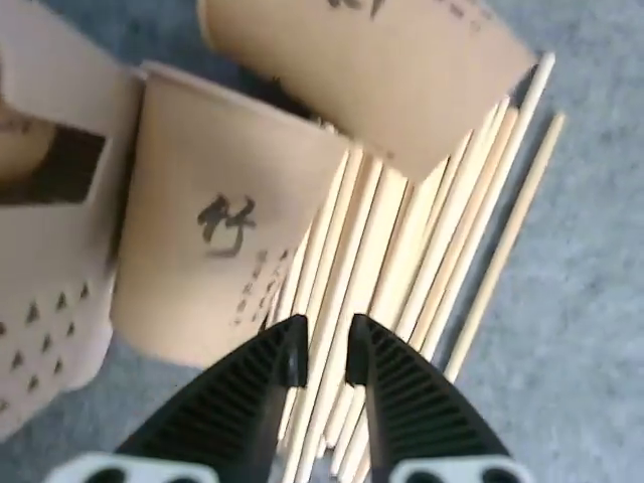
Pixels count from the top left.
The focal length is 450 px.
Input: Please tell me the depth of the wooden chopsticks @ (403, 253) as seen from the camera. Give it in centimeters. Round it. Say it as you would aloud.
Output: twenty centimetres
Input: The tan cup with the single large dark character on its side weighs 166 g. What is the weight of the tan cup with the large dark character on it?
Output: It weighs 166 g.
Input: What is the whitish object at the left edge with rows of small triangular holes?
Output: It looks like part of a white plastic basket or container.
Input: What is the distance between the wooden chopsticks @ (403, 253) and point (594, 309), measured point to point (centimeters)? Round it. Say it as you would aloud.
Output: nine centimetres
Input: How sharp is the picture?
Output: Rather soft and blurry.
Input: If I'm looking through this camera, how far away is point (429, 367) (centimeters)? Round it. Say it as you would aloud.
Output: ten centimetres
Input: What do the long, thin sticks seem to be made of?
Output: They seem to be made of pale wood or bamboo.
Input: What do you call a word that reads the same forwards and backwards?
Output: A word like that is called a palindrome.
